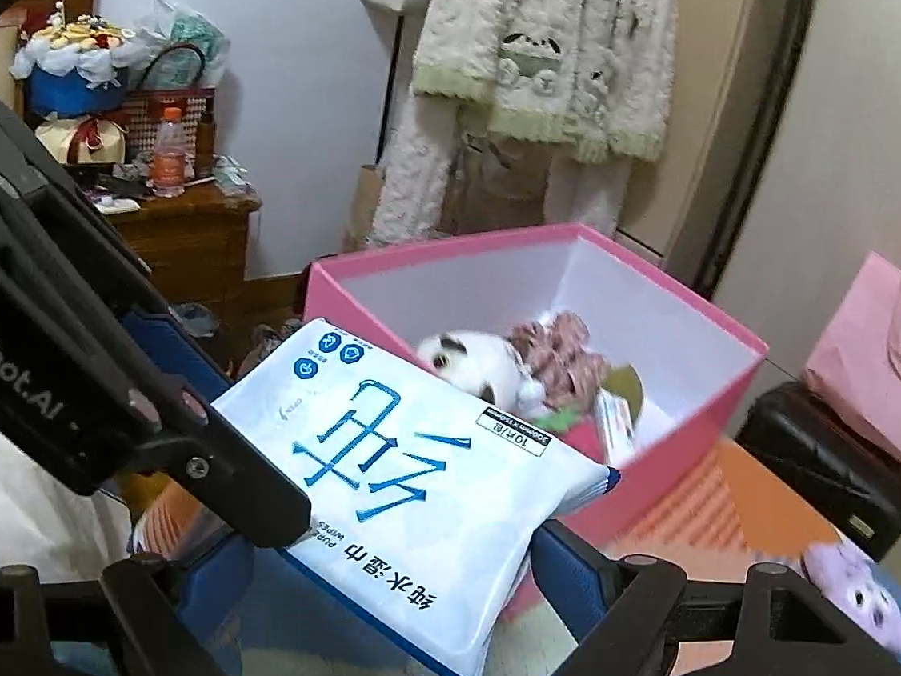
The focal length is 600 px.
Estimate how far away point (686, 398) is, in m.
0.459
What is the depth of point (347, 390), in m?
0.171
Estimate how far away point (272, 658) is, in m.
0.261
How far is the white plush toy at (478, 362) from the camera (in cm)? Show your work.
Real span ≈ 8.7 cm
Endpoints: (427, 337), (544, 394)
Span in pixels = √((544 - 427)² + (394 - 337)²) = 130 px
Depth = focal length × real span / span in pixels = 600 × 8.7 / 130 = 40.2 cm
